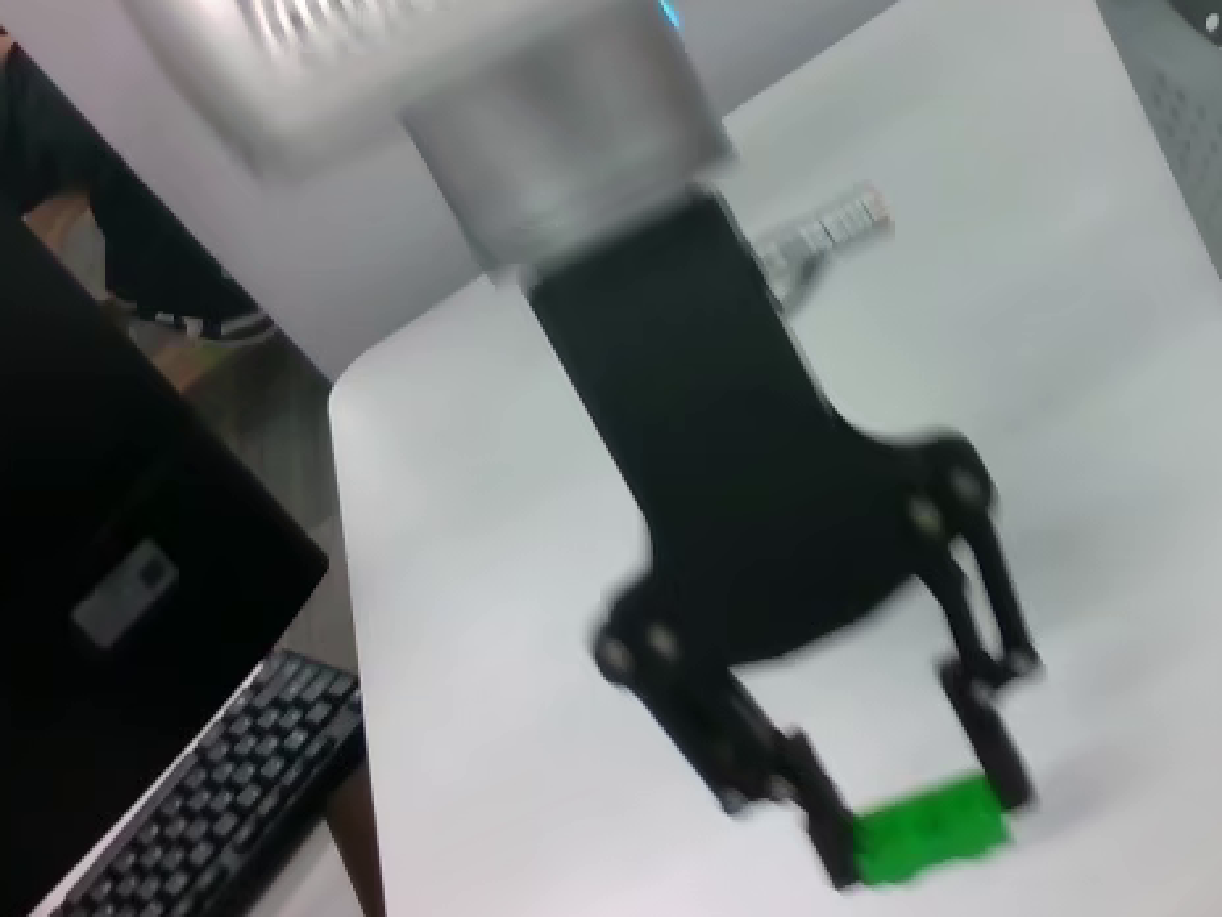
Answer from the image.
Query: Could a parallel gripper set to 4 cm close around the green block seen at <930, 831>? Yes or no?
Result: yes
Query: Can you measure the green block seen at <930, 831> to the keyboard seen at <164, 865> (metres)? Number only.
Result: 0.614
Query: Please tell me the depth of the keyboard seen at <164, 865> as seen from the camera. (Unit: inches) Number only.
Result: 33.5
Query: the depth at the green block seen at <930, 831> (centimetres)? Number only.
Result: 37.6
